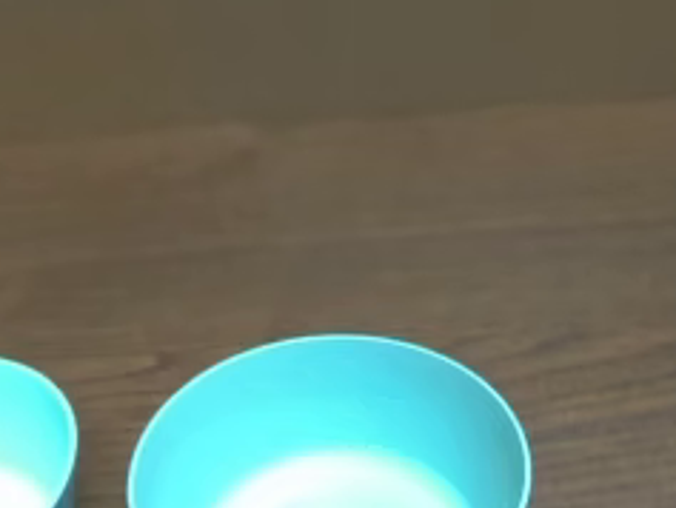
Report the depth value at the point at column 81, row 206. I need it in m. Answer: 0.527 metres.
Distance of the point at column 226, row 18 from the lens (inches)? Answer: 22.7 inches.
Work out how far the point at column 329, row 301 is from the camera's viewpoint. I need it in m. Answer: 0.432 metres.
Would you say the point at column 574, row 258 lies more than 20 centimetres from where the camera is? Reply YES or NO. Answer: YES.
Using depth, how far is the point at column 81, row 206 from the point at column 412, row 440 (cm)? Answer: 28.1 centimetres.
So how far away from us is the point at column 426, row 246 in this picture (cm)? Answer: 46.7 centimetres.
